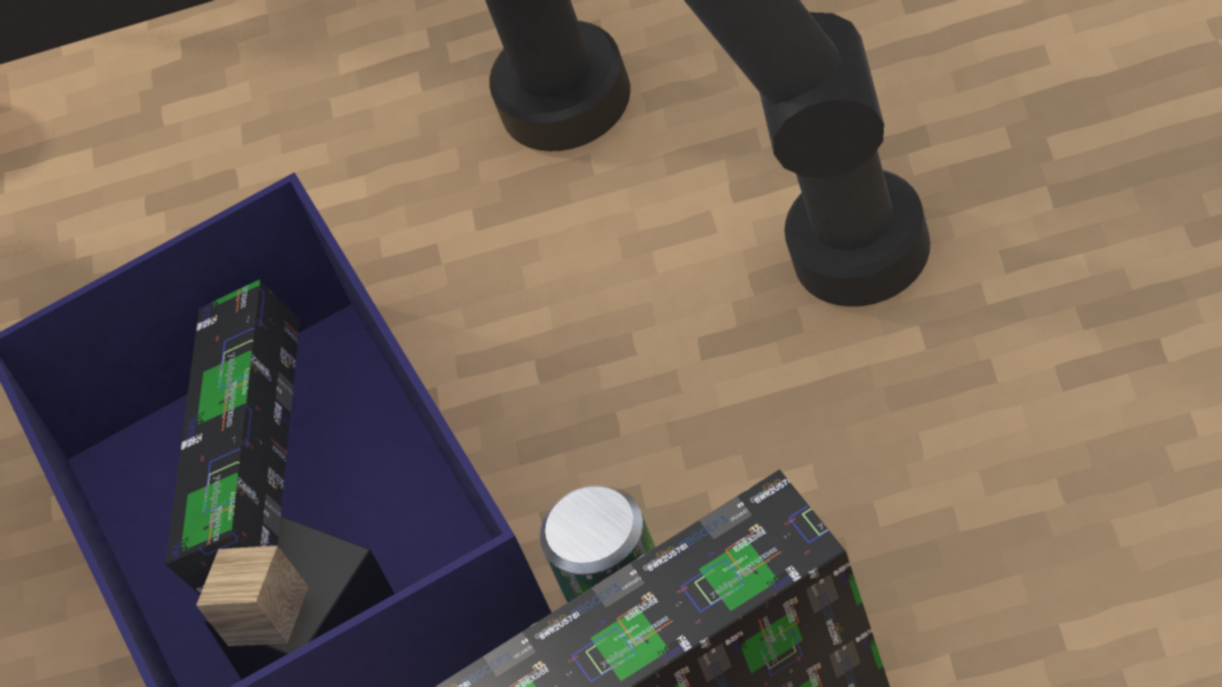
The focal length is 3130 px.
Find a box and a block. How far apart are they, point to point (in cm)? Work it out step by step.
Box: pixel (234, 431), depth ≈ 168.5 cm
Block: pixel (252, 595), depth ≈ 160.3 cm
Difference in the image plane ≈ 8.4 cm
Depth difference = 168.5 − 160.3 = 8.2 cm
Distance = √(difference in the image plane² + depth difference²) = √(8.4² + 8.2²) = 11.7 cm
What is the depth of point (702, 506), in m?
1.721
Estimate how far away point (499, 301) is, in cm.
184.2
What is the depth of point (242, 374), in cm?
171.5
